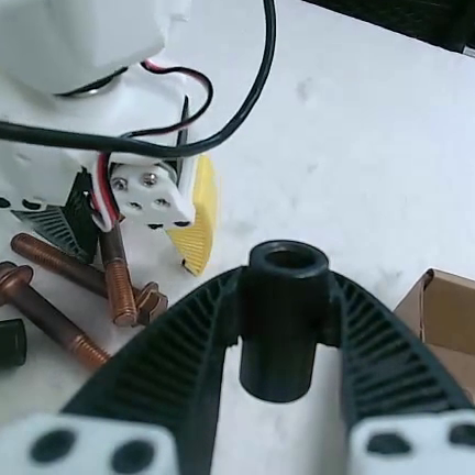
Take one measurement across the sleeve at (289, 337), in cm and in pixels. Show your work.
Physical span ≈ 4.2 cm
Edge pixels: (288, 241), (290, 401)
Apparent span = √((290 - 288)² + (401 - 241)²) = 160 px
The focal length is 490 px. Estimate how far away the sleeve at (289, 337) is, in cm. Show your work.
Distance from the camera = focal length × physical span / apparent span = 490 × 4.2 / 160 = 12.9 cm
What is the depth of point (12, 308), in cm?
21.4
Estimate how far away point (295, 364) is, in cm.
12.6
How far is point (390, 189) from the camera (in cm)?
33.4
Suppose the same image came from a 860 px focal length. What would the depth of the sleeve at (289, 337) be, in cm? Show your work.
Distance from the camera = focal length × physical span / apparent span = 860 × 4.2 / 160 = 22.6 cm
